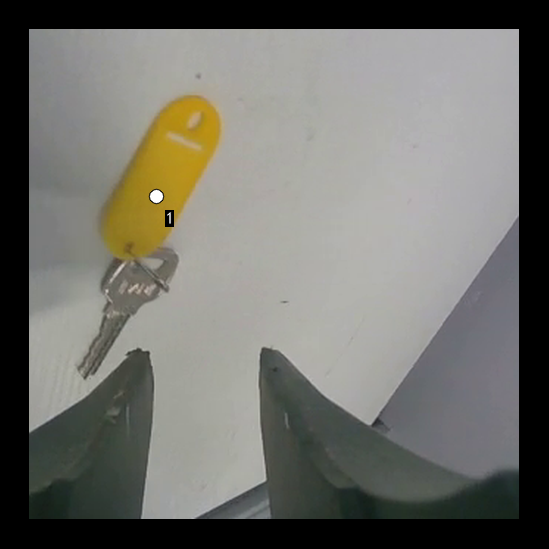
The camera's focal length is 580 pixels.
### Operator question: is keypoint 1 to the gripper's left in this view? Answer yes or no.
Yes.

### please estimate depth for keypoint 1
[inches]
6.2 in.

